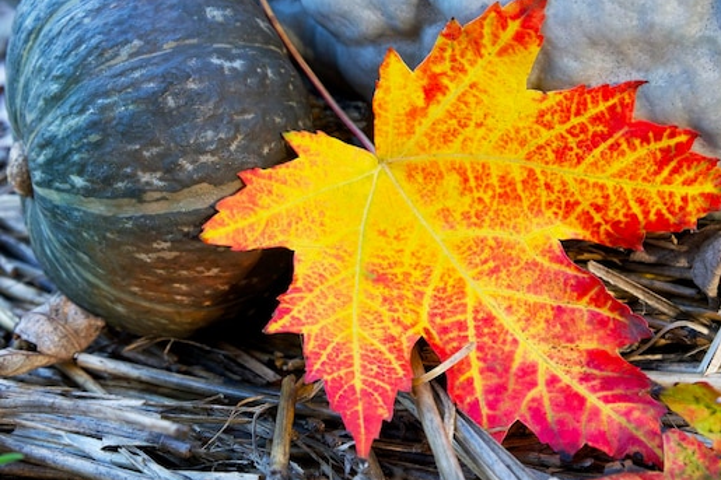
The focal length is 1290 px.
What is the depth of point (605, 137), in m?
0.304
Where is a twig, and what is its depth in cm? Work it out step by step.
Position in the image: (171, 378)
Opposite edges: (74, 358), (276, 399)
Size in the image = sqrt((276 - 74)^2 + (399 - 358)^2) = 206 px
Real size ≈ 5.6 cm
Depth = focal length * real size / size in the image = 1290 * 5.6 / 206 = 35.1 cm
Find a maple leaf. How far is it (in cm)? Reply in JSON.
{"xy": [479, 240], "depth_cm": 30.8}
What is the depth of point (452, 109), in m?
0.308
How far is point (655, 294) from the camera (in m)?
0.335
